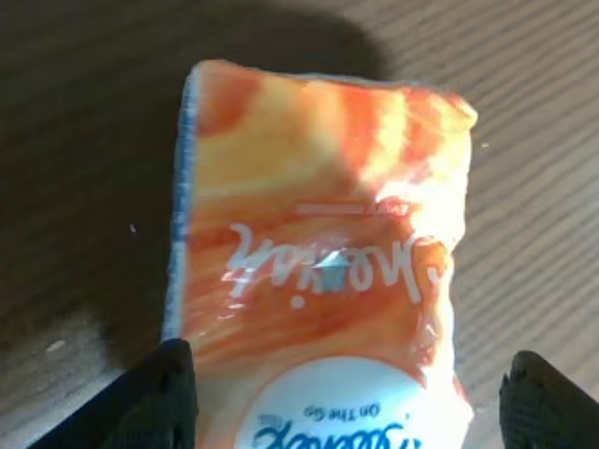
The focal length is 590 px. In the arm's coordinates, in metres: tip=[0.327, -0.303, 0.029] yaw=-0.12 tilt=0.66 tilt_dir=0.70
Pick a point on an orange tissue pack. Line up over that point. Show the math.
Orange tissue pack: pixel (317, 225)
Spot straight below the gripper: (329, 372)
Error right in the image ~ -0.002 m
Error up in the image ~ 0.025 m
Image right, in the arm's axes = (cos(yaw), sin(yaw)) = (cos(-0.12), sin(-0.12)) = (0.993, -0.120)
Image up, in the arm's axes = (-sin(yaw), cos(yaw)) = (0.120, 0.993)
Move = error right * image right + error up * image up = -0.002 * (0.993, -0.120) + 0.025 * (0.120, 0.993) = (0.001, 0.025) m
Target = tip + move = (0.327, -0.303) + (0.001, 0.025) = (0.328, -0.278) m
Length of the move = sqrt(0.001**2 + 0.025**2) = 0.025 m
Lined up before moving (within 0.02 m)? 0.025 >= 0.02, so no
